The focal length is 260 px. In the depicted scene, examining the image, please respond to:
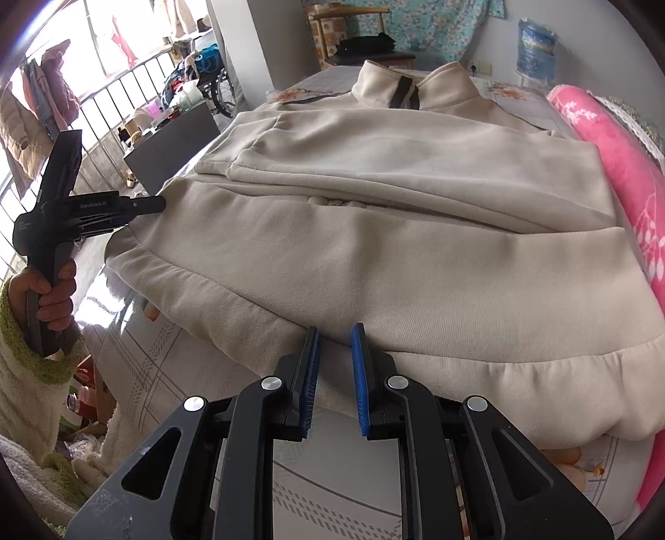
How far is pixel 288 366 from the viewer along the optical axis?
0.297 feet

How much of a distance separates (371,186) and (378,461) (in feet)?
0.545

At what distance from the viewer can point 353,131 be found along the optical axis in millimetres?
237

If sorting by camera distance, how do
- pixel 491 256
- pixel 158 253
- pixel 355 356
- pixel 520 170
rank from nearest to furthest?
pixel 355 356
pixel 491 256
pixel 520 170
pixel 158 253

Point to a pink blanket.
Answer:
(615, 166)

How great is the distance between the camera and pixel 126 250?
0.194m

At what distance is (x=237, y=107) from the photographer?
4.629 ft

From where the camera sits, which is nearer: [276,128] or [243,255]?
[243,255]

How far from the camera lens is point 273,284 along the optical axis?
145 mm

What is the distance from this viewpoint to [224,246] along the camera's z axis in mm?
174

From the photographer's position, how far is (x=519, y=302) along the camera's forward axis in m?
0.116

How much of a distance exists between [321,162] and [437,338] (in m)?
0.176

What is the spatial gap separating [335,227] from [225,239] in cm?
8.6

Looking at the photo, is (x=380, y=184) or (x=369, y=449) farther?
(x=380, y=184)

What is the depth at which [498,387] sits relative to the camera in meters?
0.090

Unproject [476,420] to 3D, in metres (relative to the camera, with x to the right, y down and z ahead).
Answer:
(0.040, 0.043, 0.057)

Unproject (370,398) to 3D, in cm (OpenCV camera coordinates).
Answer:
(1.0, 4.0, 7.4)

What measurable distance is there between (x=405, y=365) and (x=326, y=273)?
67 mm
